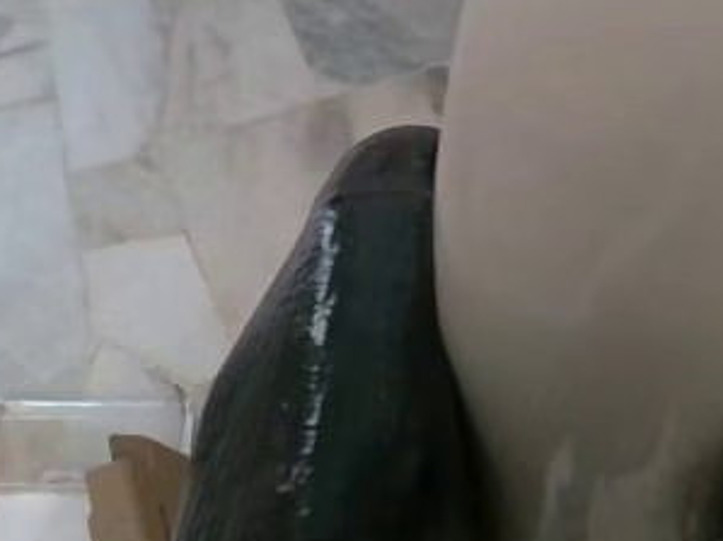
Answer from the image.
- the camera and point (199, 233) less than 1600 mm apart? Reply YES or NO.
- YES
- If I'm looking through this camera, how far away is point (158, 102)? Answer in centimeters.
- About 115.1 cm
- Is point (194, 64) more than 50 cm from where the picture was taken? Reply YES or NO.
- YES
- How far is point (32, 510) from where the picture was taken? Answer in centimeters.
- About 81.5 cm
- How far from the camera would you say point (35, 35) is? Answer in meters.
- About 1.218 m
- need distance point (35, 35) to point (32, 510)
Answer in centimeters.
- About 64.0 cm
